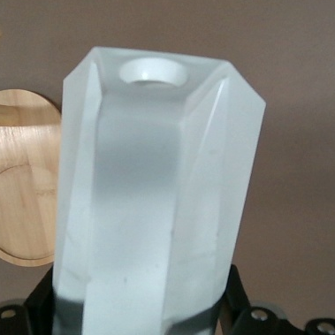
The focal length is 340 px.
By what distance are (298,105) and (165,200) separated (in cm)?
36.0

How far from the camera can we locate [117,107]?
106 millimetres

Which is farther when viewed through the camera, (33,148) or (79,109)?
(33,148)

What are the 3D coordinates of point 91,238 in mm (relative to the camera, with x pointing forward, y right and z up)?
(117, -26, -24)

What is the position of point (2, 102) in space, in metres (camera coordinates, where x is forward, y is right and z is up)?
(0.404, -0.197, 0.078)

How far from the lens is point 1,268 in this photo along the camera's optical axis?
43.8 centimetres

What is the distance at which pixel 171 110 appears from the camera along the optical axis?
106mm

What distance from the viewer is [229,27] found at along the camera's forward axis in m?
0.411

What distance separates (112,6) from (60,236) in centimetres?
35.2

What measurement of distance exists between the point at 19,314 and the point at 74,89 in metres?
0.081

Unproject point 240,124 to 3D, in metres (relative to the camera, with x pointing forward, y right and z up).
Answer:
(0.132, 0.028, 0.017)

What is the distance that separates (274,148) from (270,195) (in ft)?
0.194

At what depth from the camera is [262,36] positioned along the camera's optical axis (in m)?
0.413

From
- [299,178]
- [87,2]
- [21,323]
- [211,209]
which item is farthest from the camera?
[299,178]

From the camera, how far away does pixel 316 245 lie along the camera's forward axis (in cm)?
44.2

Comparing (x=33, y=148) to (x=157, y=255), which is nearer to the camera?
(x=157, y=255)

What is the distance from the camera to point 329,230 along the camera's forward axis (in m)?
0.440

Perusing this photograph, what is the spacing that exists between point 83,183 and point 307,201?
38.1 cm

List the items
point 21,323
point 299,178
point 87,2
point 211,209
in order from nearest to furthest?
point 21,323 < point 211,209 < point 87,2 < point 299,178

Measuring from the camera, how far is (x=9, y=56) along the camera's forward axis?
0.410 metres

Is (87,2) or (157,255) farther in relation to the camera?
(87,2)

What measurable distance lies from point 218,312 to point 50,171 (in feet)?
1.074

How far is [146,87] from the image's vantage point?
0.374ft
